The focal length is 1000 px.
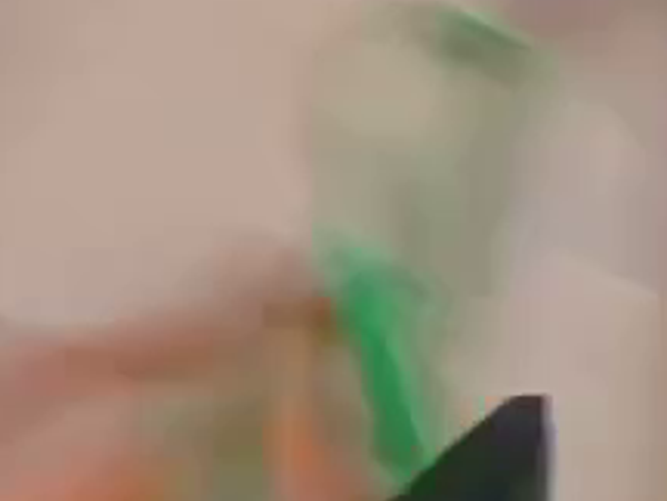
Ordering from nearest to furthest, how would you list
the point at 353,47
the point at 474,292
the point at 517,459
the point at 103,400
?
the point at 517,459 < the point at 103,400 < the point at 474,292 < the point at 353,47

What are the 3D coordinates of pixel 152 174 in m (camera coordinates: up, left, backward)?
(0.013, 0.029, -0.180)

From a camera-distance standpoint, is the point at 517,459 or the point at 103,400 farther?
the point at 103,400

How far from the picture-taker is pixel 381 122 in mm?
200

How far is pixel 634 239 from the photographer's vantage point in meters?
0.202

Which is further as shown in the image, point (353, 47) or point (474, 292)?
point (353, 47)

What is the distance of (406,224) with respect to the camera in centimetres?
18.8

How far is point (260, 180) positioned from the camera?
0.606 ft

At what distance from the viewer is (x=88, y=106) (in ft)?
0.602

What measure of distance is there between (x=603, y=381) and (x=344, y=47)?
0.085 metres

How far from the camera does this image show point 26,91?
0.182 metres

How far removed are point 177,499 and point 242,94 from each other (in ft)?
0.253

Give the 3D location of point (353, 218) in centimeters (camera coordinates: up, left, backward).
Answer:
(0.6, -0.4, -18.6)

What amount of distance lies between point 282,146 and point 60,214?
4.0 centimetres

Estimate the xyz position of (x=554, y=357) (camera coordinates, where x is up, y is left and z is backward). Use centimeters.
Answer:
(-2.0, -4.1, -18.1)

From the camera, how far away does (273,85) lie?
0.197 meters

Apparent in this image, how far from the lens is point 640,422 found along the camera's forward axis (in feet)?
0.587

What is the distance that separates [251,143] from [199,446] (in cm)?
5.8

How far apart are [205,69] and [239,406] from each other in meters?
0.067

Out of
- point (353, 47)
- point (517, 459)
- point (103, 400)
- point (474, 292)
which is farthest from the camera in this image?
point (353, 47)

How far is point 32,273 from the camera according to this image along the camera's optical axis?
16.5 cm

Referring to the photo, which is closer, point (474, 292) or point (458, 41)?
point (474, 292)

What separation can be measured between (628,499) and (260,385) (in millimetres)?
66
